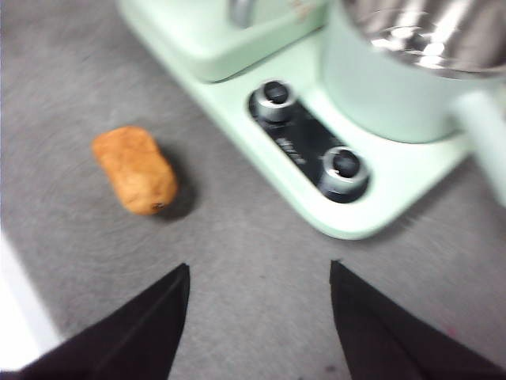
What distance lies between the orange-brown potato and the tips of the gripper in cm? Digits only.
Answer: 19.9
